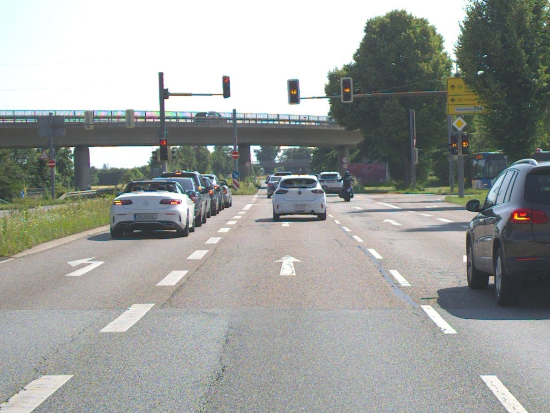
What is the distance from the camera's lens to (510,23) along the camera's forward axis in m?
64.5

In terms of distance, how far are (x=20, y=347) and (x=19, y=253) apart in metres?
14.1

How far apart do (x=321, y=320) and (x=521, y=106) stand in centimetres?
5015

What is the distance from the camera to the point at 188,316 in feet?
51.6

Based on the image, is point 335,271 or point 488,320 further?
point 335,271

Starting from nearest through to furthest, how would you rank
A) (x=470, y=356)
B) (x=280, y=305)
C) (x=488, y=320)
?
(x=470, y=356) < (x=488, y=320) < (x=280, y=305)

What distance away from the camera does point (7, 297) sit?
18337mm

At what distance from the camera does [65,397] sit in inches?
399

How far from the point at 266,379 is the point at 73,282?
10375 mm

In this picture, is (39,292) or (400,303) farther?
(39,292)

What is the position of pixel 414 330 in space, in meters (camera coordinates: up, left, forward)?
(-1.21, -1.38, 14.36)

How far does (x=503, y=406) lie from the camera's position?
9.85 m

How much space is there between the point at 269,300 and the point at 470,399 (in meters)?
7.99

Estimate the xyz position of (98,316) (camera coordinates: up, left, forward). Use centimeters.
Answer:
(-119, 193, 1604)

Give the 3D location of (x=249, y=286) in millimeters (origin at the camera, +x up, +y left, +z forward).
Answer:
(-1084, 354, 20025)

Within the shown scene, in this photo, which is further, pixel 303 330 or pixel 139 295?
pixel 139 295

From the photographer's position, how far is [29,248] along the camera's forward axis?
27737mm

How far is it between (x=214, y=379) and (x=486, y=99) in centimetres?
6915

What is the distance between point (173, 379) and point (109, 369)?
66cm

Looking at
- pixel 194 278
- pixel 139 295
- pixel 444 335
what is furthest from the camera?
pixel 194 278

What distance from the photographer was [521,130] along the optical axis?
6489cm

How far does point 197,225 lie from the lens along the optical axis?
115 feet

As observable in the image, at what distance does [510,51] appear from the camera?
63689mm
